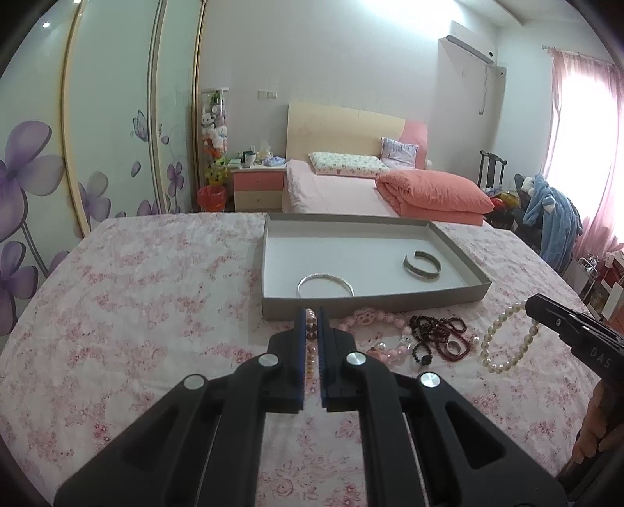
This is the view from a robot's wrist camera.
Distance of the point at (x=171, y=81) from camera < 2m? Yes
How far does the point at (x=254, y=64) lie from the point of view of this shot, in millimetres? 1623mm
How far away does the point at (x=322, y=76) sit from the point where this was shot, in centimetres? 178.0cm
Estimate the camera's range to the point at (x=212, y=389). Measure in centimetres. 6.2cm
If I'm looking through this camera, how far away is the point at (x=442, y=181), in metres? 1.260m
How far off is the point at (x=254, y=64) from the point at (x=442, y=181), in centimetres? 187.5cm
